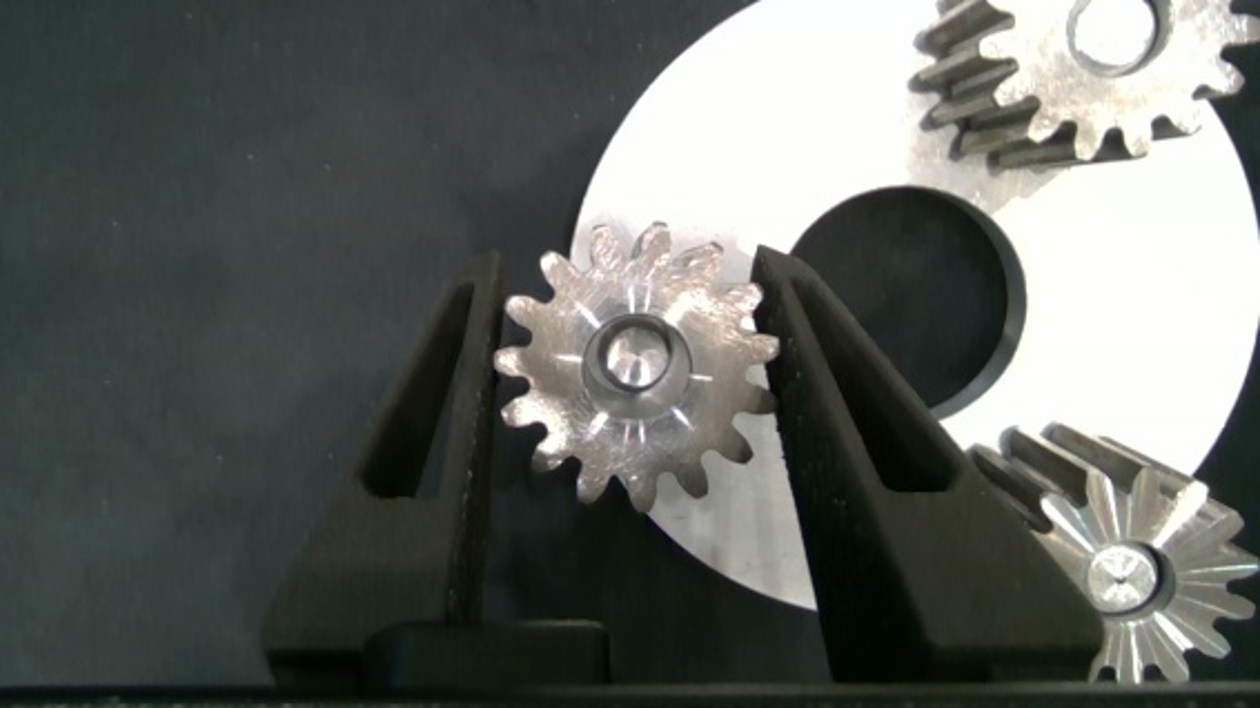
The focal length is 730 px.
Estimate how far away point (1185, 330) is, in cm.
14.1
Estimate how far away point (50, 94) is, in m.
0.173
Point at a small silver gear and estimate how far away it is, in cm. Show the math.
Pixel: (644, 350)
Opposite edges: (618, 478), (658, 223)
Span in pixels = √((658 - 618)² + (478 - 223)²) = 258 px
Physical span ≈ 3.7 cm
Distance = focal length · physical span / span in pixels = 730 · 3.7 / 258 = 10.5 cm
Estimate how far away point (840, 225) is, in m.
0.153
